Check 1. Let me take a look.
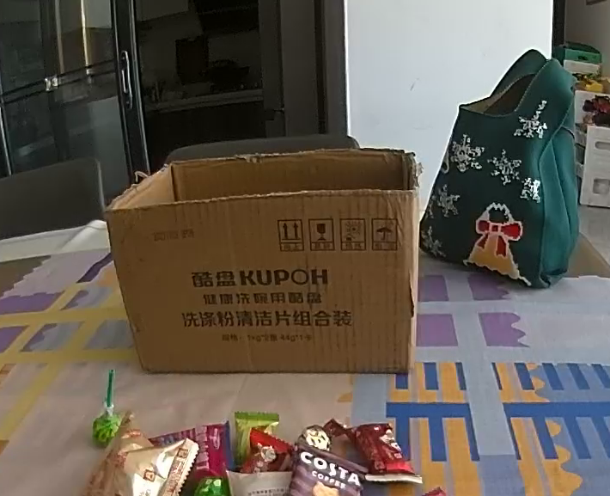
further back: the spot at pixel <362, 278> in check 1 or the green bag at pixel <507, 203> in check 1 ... The green bag at pixel <507, 203> in check 1
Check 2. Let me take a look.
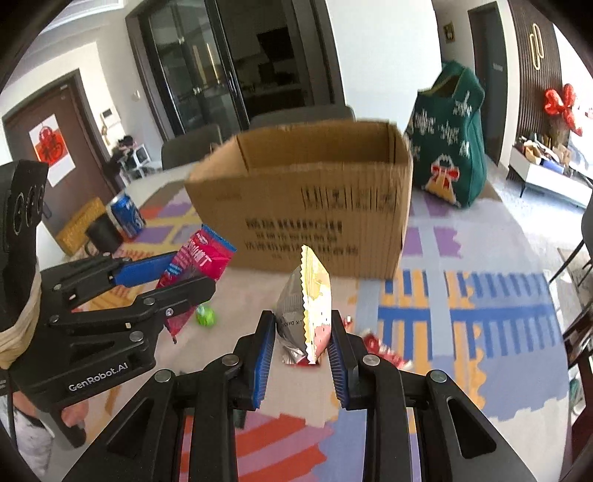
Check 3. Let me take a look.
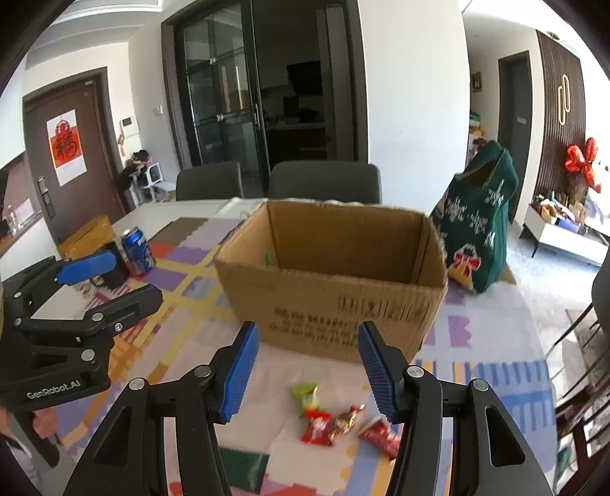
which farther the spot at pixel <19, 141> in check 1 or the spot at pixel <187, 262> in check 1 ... The spot at pixel <19, 141> in check 1
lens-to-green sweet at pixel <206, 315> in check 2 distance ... 243 mm
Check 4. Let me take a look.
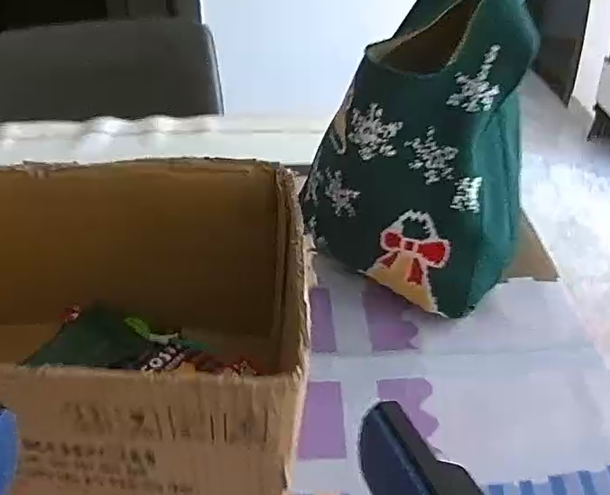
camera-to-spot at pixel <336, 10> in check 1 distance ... 1412 mm
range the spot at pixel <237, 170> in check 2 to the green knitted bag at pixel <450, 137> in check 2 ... 326 mm
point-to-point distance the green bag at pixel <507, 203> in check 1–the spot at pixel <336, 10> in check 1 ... 1123 mm
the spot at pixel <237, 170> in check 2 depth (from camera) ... 312 mm
